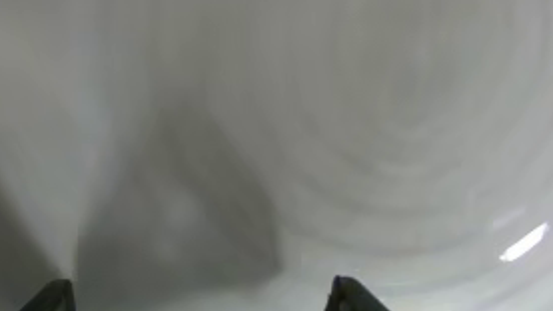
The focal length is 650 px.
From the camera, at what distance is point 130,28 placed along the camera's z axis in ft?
0.304

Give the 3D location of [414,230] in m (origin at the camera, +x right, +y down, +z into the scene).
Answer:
(0.023, 0.013, 0.117)

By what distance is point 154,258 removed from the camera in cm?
10.2

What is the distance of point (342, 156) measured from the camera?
109 mm

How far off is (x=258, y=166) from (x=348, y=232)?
0.79 inches

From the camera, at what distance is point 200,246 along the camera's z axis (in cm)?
10.4

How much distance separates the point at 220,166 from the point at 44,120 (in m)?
0.028

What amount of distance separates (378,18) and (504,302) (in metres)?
0.059

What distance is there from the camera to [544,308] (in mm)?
130

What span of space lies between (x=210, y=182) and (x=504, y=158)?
0.173 ft

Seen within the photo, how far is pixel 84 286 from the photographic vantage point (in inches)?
3.94

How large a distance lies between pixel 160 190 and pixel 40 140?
2.0cm

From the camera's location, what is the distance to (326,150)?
108 millimetres

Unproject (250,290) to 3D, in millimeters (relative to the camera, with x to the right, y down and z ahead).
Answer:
(-5, 22, 110)

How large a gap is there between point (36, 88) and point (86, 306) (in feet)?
0.115

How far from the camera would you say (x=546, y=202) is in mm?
124

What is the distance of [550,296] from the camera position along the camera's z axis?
13.0 cm

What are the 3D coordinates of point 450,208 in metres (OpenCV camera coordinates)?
(0.030, 0.009, 0.118)

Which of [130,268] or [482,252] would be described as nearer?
[130,268]

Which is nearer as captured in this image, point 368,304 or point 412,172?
point 368,304
